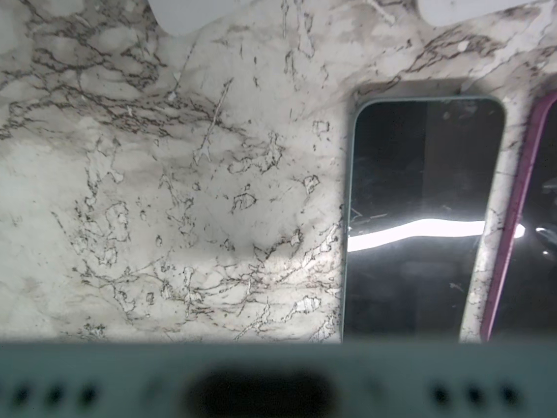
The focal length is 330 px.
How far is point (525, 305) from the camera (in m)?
0.190
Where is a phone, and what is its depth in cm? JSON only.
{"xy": [424, 144], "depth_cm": 16.1}
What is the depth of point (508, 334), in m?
0.197
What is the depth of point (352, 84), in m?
0.162
